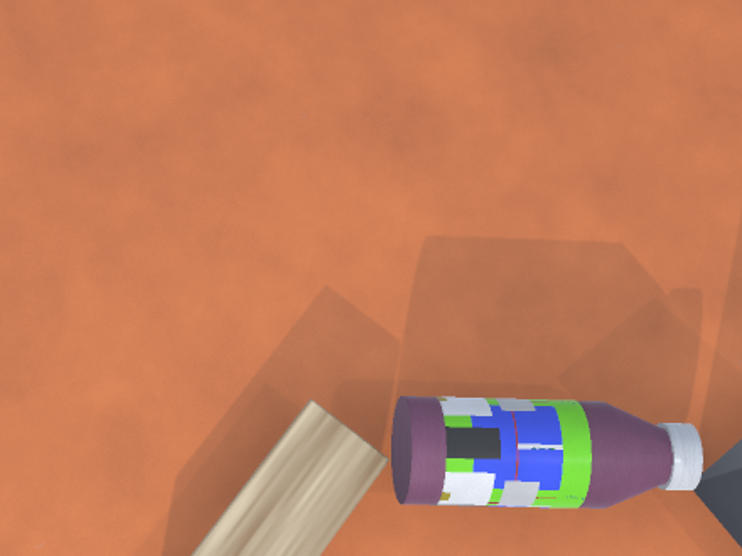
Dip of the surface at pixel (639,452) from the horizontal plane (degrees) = 23
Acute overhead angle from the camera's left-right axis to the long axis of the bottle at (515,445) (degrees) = 1
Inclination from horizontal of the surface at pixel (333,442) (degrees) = 0
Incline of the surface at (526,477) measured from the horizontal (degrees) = 36
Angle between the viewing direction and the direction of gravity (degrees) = 19
